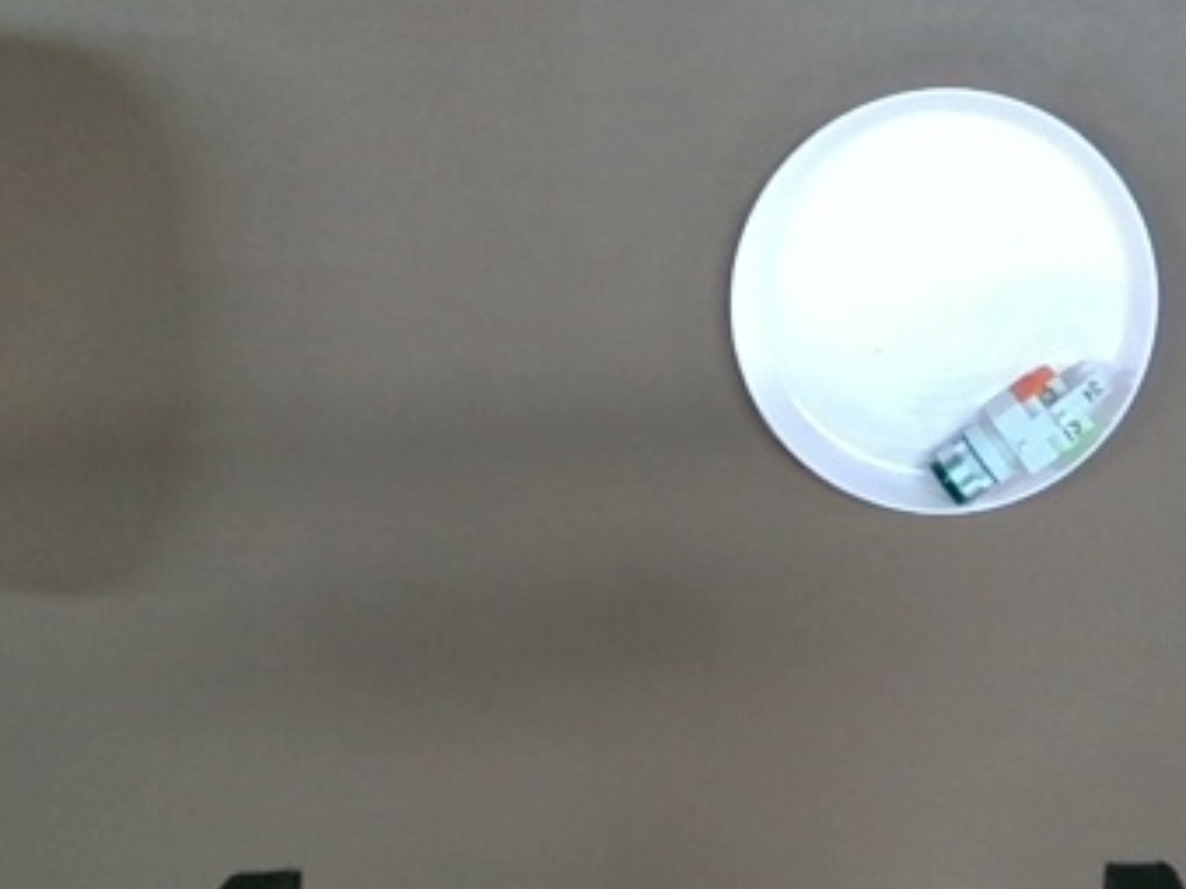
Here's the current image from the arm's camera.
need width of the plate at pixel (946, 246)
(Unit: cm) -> Around 18.6cm
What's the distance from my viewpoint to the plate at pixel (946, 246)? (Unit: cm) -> Around 59.8cm
